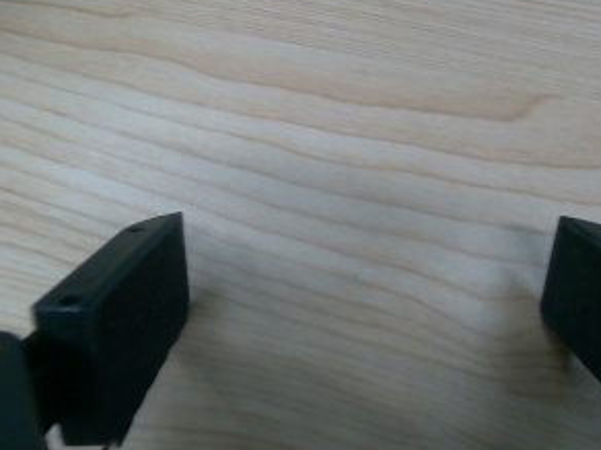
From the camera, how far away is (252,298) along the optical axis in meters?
0.10

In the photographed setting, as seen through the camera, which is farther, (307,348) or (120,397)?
(307,348)

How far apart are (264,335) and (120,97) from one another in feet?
0.27

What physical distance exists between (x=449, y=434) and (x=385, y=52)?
0.11 metres

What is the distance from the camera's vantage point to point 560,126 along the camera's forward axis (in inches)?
4.81

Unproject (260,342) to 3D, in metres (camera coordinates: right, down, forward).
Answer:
(-0.009, 0.026, 0.100)

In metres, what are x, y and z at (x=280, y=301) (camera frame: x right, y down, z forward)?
(-0.004, 0.018, 0.104)

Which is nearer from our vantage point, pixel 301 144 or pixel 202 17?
pixel 301 144

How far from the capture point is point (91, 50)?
0.465ft

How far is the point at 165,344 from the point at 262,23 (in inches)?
4.23

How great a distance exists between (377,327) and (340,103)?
6.5 centimetres

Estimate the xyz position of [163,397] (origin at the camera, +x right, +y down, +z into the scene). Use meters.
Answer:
(-0.029, 0.037, 0.096)

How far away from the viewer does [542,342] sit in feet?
0.32

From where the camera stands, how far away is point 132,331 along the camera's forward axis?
7.1 cm

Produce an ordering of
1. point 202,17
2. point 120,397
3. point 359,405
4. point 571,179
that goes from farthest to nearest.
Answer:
point 202,17 → point 571,179 → point 359,405 → point 120,397

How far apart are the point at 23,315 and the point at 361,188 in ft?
0.28

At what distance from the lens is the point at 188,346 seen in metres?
0.10

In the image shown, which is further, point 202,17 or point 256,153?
point 202,17

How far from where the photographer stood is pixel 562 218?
85 millimetres

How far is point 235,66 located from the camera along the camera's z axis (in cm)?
13.6

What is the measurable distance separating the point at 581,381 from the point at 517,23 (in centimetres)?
11.0

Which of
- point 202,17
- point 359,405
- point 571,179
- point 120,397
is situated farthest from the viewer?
point 202,17

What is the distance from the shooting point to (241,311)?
0.340 ft
